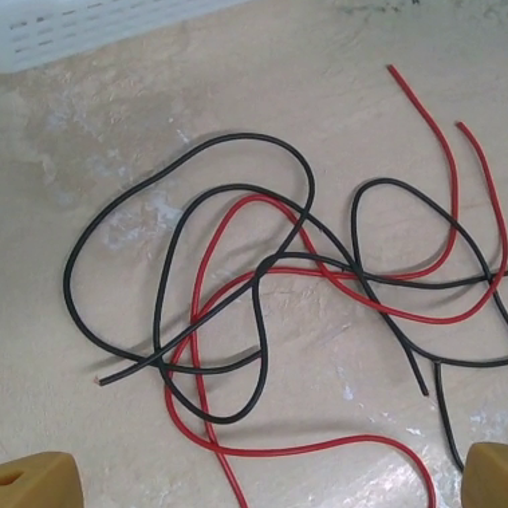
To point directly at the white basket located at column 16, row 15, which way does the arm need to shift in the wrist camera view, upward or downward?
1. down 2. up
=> 2
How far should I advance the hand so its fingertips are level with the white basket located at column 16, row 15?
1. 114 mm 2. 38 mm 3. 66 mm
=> 1
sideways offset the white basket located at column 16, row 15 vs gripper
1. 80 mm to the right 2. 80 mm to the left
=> 2
